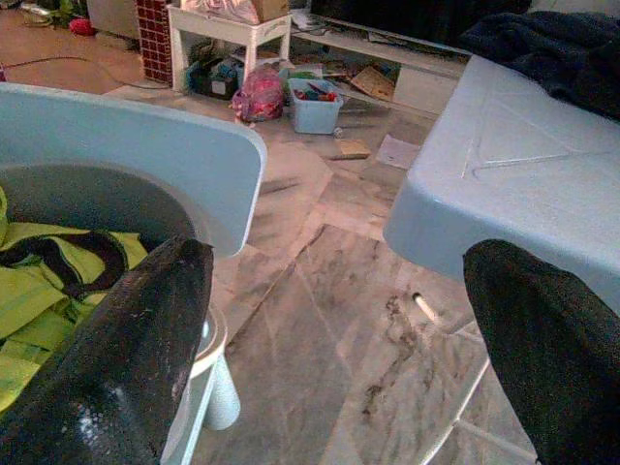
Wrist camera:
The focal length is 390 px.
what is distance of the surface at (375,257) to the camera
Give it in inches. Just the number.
51.0
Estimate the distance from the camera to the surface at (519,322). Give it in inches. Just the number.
3.1
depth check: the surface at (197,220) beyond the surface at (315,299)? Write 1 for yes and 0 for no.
0
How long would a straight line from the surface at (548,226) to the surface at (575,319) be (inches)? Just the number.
6.0
